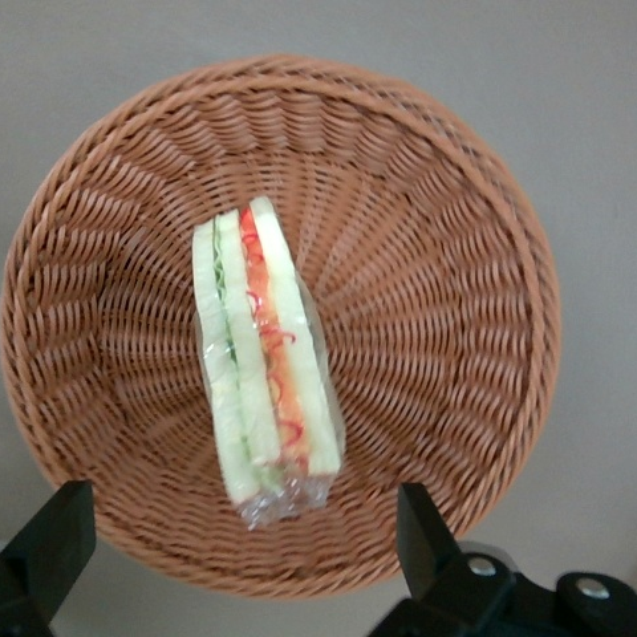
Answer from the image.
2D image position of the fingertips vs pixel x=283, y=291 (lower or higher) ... lower
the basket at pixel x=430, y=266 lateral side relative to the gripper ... right
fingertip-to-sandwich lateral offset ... right: 0.3 cm
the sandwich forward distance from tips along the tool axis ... 6.2 cm
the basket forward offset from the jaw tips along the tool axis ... 14.5 cm
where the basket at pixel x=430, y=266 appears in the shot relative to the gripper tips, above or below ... above
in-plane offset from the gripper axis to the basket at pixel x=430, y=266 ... right: 9.5 cm, up: 6.3 cm
